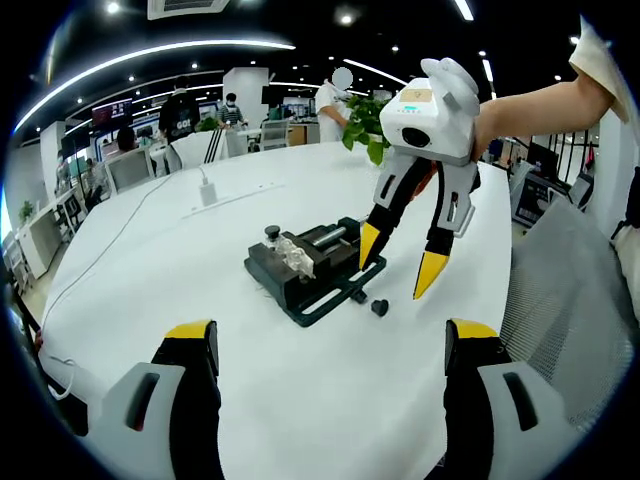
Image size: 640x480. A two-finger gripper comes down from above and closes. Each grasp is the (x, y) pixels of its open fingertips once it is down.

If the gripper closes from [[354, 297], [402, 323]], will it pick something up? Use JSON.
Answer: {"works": false, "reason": "blocked"}

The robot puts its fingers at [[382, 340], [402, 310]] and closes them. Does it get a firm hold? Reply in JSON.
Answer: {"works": false, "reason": "misses"}

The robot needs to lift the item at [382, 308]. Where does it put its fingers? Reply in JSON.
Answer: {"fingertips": [[368, 323], [388, 296]]}

